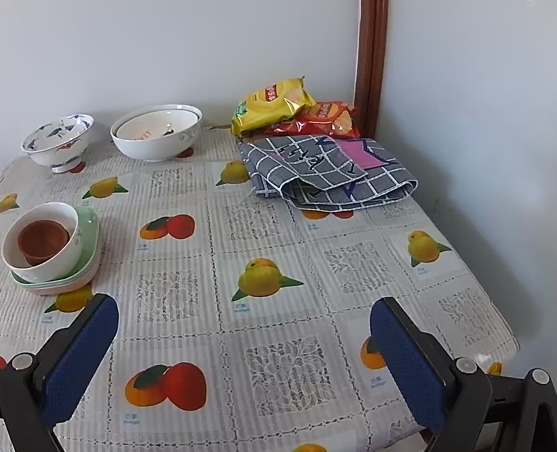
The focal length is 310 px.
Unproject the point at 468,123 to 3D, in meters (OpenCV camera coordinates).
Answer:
(0.365, -0.185, 0.479)

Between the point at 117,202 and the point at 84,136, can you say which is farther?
the point at 84,136

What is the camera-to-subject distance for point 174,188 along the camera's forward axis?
50.9 cm

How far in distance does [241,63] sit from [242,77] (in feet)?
0.113

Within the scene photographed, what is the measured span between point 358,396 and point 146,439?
0.207m

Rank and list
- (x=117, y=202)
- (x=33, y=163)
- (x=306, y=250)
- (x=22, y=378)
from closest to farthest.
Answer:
(x=22, y=378)
(x=306, y=250)
(x=117, y=202)
(x=33, y=163)

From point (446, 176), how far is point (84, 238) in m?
0.661

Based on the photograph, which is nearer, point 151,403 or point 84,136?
point 151,403

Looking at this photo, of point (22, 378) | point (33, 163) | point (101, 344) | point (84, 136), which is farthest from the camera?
point (33, 163)

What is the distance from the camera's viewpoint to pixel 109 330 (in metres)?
0.096

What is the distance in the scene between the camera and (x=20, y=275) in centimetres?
27.5

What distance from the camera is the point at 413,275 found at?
38.7cm

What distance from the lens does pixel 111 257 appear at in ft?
1.257

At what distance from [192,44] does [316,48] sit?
0.991 feet

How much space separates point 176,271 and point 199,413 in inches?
7.41

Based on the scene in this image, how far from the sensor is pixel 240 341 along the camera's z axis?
1.018 feet

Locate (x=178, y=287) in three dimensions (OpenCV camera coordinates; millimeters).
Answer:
(-120, 76, 357)

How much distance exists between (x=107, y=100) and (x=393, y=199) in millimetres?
658

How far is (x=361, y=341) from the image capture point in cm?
31.6

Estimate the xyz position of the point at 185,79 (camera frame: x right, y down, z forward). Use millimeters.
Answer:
(-213, -343, 641)

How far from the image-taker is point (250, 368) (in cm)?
28.8

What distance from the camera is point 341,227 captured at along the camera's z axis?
1.486 ft

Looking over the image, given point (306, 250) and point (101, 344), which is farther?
point (306, 250)
